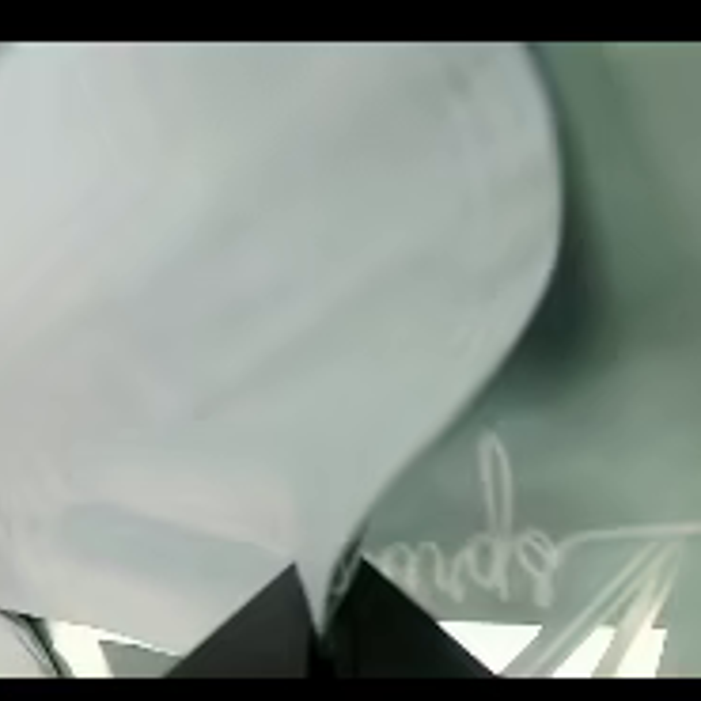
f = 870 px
Compared with the point at (619, 433), is the point at (24, 115) farther from the camera?

yes

What is the distance between the camera and the point at (369, 604)? Answer in a sentence.

The distance from the camera to the point at (369, 604) is 15.8 cm.

If you stretched a string from the point at (646, 392) straight to the point at (24, 115), how long would it be? Answer in a sentence.

distance from the point at (646, 392) to the point at (24, 115) is roughly 22.4 cm

Is the distance from the camera to the point at (104, 130) greater than the distance to the point at (642, 191)?

yes

